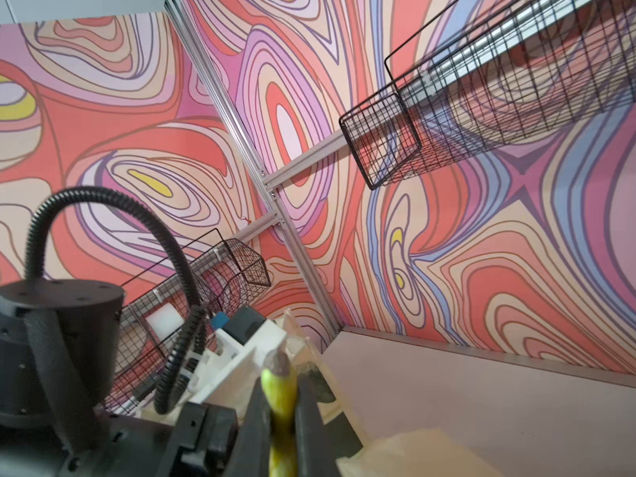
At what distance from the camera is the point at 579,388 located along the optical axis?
431 millimetres

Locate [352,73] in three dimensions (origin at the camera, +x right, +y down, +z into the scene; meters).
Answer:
(0.057, -0.276, 0.489)

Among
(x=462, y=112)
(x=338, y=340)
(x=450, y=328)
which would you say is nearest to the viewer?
(x=462, y=112)

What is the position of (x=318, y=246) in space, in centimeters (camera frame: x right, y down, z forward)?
(-0.6, 2.2, 76.4)

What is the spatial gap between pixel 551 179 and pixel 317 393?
16.02 inches

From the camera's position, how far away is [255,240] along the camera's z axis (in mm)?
726

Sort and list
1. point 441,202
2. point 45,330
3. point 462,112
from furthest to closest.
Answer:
point 441,202 → point 462,112 → point 45,330

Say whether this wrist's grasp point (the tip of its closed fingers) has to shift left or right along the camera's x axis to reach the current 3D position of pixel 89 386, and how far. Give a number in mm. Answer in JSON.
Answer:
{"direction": "left", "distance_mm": 110}

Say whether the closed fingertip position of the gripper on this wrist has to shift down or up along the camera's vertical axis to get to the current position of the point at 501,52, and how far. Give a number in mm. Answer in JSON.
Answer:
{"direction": "up", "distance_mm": 249}

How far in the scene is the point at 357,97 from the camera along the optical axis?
1.647 ft

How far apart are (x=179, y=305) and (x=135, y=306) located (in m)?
0.09

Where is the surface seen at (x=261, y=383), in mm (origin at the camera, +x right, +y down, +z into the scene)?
(-18, 43, 82)

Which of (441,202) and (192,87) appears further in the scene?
(192,87)

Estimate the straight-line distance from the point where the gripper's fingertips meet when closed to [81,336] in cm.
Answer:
11.2

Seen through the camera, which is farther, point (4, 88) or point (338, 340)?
point (338, 340)

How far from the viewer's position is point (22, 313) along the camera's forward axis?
107 millimetres

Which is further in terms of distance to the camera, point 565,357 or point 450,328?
point 450,328

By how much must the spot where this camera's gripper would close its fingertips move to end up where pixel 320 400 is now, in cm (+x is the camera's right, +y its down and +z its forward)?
(1.4, 15.1, 26.4)

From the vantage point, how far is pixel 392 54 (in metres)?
0.44

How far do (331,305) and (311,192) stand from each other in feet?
1.12

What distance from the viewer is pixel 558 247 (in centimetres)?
42.8

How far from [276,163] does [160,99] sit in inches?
12.57

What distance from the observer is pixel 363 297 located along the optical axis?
0.74 metres

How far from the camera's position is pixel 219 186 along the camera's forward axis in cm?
67.9

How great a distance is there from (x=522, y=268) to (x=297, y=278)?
51.2cm

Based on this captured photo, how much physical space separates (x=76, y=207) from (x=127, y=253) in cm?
12.5

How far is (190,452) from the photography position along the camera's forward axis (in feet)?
0.40
